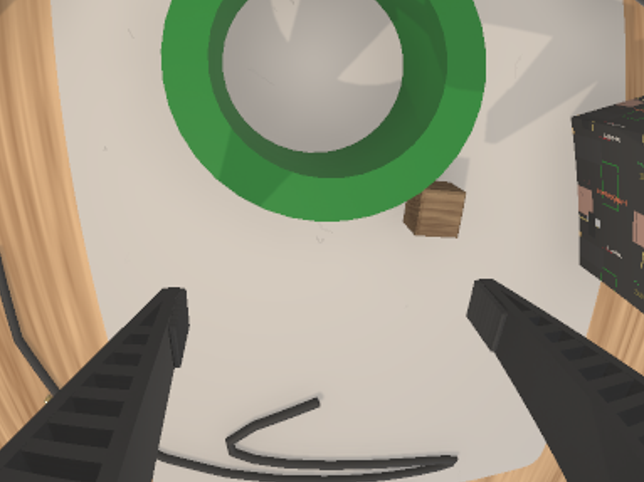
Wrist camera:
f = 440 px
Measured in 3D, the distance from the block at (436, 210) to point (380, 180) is 5 cm.
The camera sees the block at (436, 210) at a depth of 18 cm.
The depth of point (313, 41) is 17 cm.
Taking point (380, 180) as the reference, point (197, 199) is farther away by 4 cm.
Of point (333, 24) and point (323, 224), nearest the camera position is point (333, 24).
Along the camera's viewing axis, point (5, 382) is 21 cm out.
